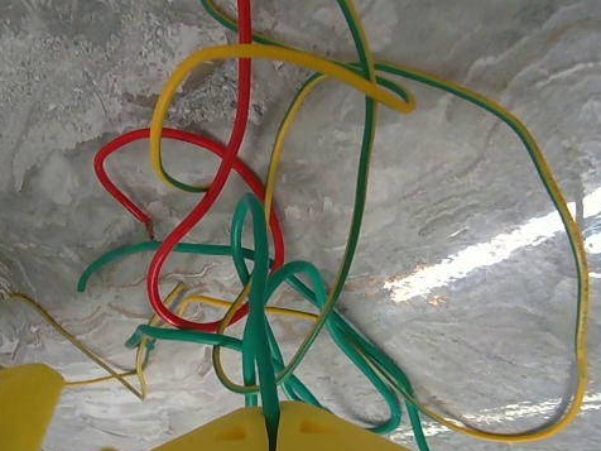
From the camera, how far is point [342, 12]? Answer: From where the picture was taken, point [342, 12] is about 10.5 centimeters away.
Quick one: depth of point [515, 85]? Answer: The photo places point [515, 85] at a depth of 10.1 centimeters.
If you measured from the camera, would point [446, 312] or point [24, 313] be closer? Answer: For point [446, 312] versus point [24, 313], closer to the camera is point [446, 312].
Determine the additional camera distance of point [402, 409] over point [520, 87]. Answer: Point [402, 409] is more remote from the camera than point [520, 87] by 6.9 centimeters.
From where this photo was taken, how far away is point [453, 15]? Answer: The camera sees point [453, 15] at a depth of 9.8 centimeters.
I'd like to know the distance between point [520, 87] and point [453, 15]. Answer: Measured in 3D, the distance from point [520, 87] to point [453, 15] is 1.9 centimeters.
